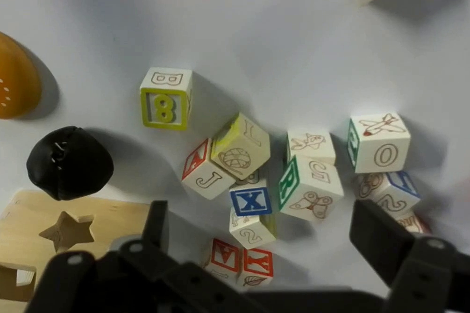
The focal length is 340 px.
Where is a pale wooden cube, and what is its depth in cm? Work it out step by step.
Location: (378, 141)
Edges: (377, 114), (380, 172)
Apparent size = sqrt((380 - 377)^2 + (172 - 114)^2) = 58 px
Real size: about 4.0 cm
Distance from the camera = focal length * real size / apparent size = 340 * 4.0 / 58 = 23.4 cm
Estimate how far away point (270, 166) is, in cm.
28.1
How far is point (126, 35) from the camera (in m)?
0.227
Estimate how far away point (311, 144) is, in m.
0.243
